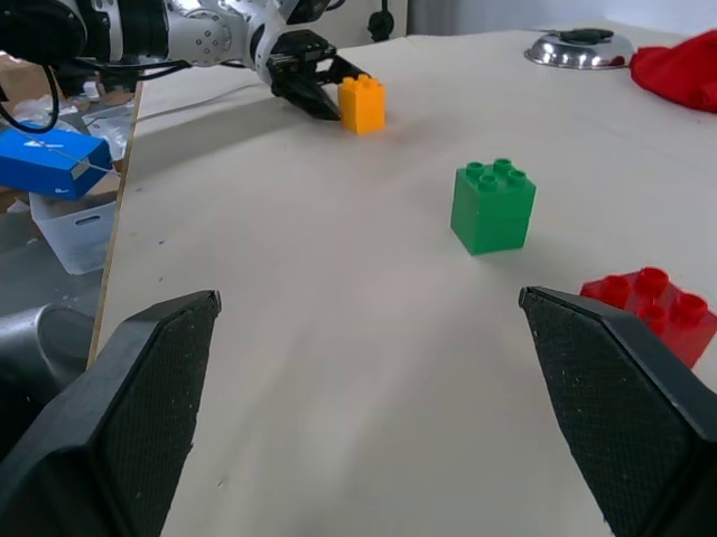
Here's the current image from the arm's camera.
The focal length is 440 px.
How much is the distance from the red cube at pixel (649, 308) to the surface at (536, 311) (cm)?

about 8.9 centimeters

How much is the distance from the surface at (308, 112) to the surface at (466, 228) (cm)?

about 24.3 centimeters

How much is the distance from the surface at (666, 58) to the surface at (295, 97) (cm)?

about 38.5 centimeters

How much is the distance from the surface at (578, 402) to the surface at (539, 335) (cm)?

about 2.0 centimeters

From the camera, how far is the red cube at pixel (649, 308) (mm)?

about 158 millimeters

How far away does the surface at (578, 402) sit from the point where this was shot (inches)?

about 3.1 inches

